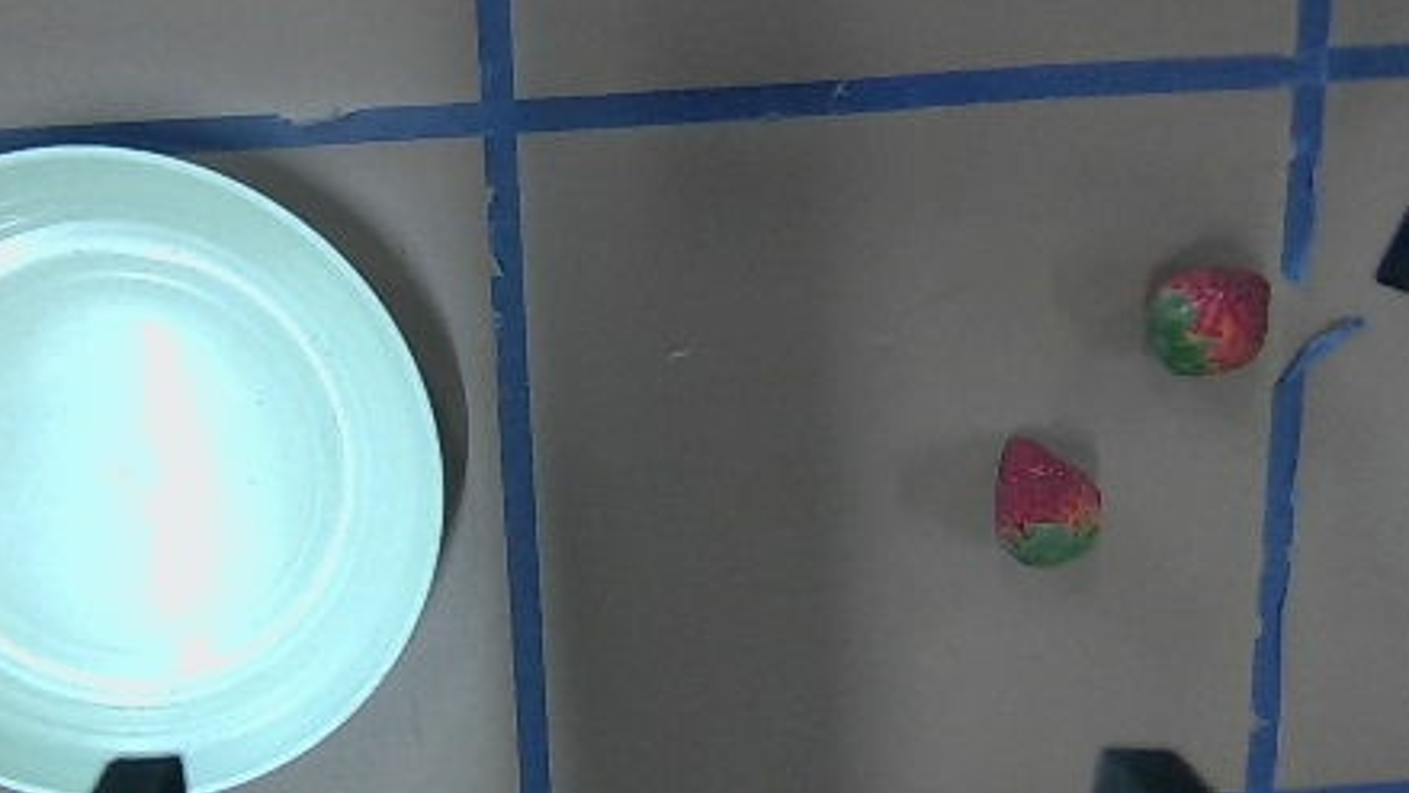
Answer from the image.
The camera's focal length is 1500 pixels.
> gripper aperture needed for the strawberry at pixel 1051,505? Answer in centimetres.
Looks like 2.9 cm.
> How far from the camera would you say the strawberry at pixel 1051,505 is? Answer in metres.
Its depth is about 0.443 m.
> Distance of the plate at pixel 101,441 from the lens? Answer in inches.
17.8 in or so.
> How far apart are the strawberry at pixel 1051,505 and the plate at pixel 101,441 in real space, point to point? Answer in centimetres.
About 28.3 cm.
